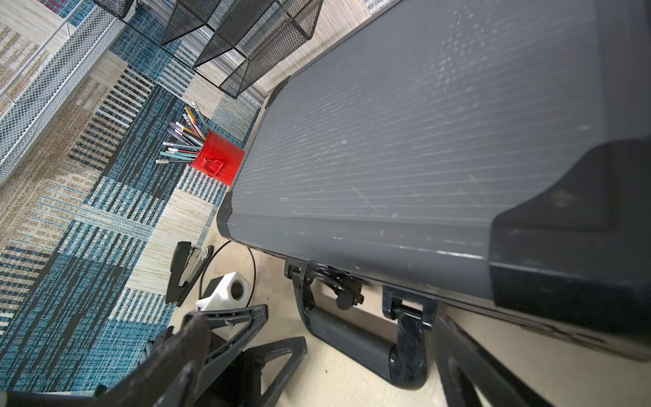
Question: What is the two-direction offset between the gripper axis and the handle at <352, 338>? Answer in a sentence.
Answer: Lining the jaws up with the handle at <352, 338> requires a translation of 0.9 inches to the right and 3.6 inches down.

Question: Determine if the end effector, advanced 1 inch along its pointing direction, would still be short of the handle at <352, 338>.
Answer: yes

